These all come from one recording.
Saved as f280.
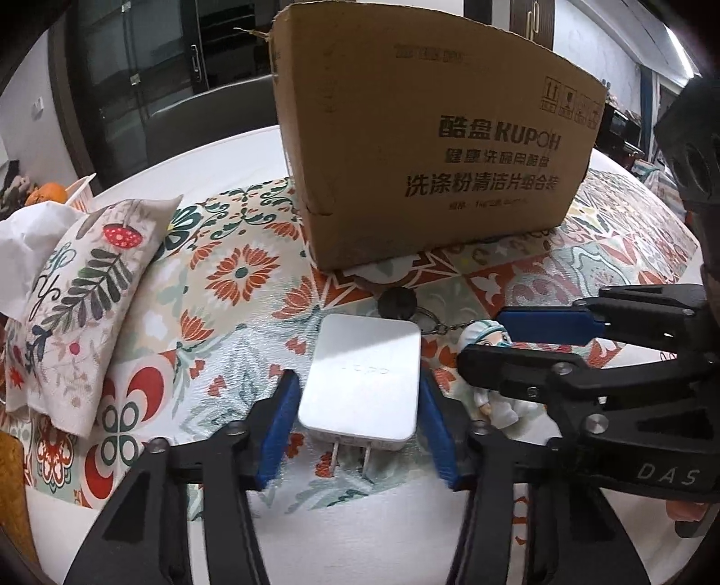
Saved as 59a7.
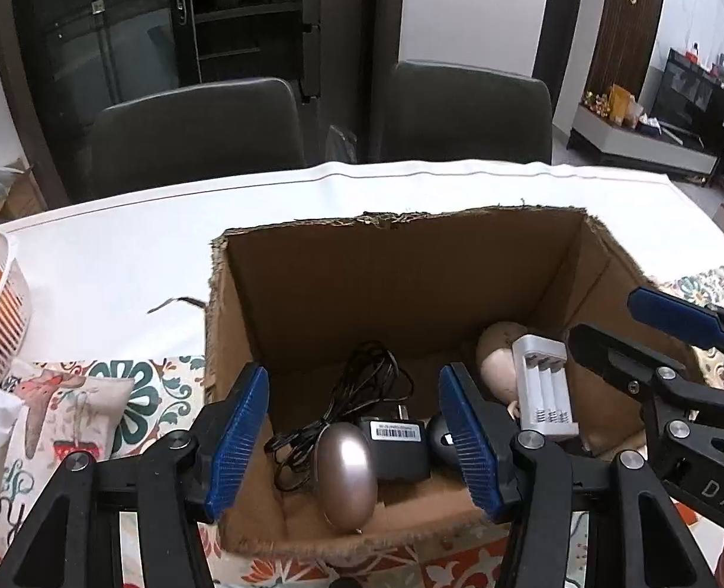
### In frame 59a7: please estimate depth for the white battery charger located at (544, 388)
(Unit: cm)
21.8

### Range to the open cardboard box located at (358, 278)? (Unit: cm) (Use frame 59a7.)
21.1

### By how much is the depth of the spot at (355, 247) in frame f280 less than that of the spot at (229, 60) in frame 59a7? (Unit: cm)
227.7

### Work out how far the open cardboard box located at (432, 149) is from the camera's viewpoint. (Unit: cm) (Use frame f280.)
11.8

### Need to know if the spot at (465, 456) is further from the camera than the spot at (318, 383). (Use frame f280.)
No

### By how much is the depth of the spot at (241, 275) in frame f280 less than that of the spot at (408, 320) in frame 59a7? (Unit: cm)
7.8

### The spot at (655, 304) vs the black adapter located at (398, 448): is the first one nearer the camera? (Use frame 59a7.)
Yes

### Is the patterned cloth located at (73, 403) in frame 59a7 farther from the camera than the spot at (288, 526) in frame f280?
Yes

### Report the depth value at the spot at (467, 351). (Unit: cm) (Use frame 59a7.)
29.5

